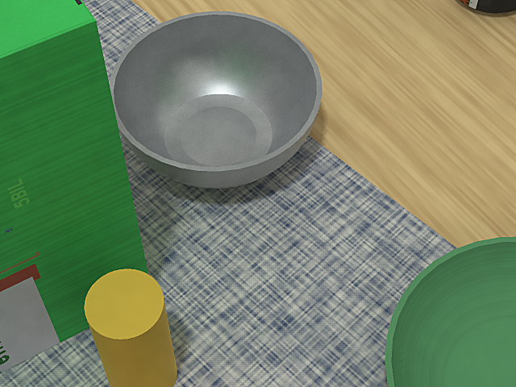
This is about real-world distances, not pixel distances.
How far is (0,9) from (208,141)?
0.751ft

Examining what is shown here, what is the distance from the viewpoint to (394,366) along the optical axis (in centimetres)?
41.8

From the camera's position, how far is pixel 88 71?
1.063 ft

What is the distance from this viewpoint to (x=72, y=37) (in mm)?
308

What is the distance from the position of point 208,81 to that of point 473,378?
23.8 centimetres

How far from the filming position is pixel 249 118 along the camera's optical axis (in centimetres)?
53.8

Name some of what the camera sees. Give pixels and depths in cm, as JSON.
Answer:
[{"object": "bowl", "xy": [215, 97], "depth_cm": 54.7}]

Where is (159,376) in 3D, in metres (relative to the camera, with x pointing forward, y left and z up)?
(0.417, 0.047, -0.086)

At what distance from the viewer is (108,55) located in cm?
57.5

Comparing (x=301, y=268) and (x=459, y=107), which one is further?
(x=459, y=107)

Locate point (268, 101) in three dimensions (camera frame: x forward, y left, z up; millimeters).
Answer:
(539, -6, 56)

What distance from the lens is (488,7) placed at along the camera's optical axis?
58.9 cm

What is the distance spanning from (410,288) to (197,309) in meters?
0.113

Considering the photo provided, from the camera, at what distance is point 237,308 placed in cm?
46.8

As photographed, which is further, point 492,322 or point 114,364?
point 492,322

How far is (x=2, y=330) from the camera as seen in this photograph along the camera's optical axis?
1.375ft

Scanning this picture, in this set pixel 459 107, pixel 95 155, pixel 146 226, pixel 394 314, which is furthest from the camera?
pixel 459 107

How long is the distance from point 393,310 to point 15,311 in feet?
0.633
